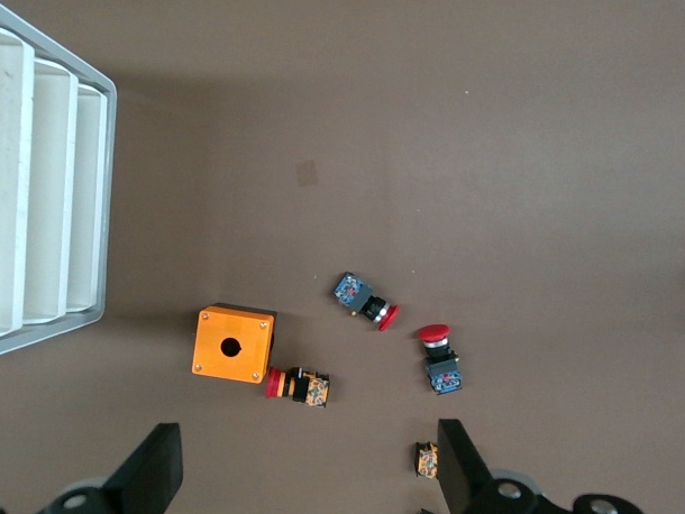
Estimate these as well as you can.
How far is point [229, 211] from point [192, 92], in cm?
~14.7 centimeters.
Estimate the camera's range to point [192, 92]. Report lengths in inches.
~20.4 inches.
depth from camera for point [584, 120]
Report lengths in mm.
~527 millimeters.
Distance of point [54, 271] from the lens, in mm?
~432 millimeters.
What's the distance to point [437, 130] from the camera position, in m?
~0.525 meters.
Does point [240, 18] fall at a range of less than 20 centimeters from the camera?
No.
